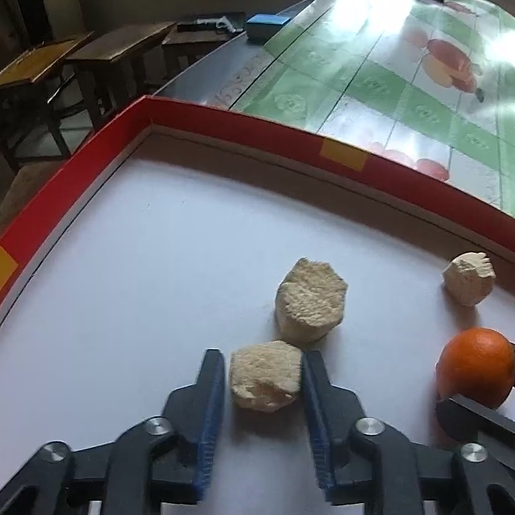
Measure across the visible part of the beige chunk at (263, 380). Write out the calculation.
True size ≈ 2.4 cm
Endpoints: (263, 411), (265, 343)
Size in the image = √((265 − 263)² + (411 − 343)²) = 68 px
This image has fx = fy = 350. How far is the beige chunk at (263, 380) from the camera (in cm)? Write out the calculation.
Distance = focal length × true size ÷ size in the image = 350 × 2.4 ÷ 68 = 12.4 cm
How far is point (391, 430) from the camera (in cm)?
7.5
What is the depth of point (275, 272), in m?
0.157
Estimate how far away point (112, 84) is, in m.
1.023
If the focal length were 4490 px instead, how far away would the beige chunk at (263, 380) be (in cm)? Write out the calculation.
Distance = focal length × true size ÷ size in the image = 4490 × 2.4 ÷ 68 = 158.5 cm
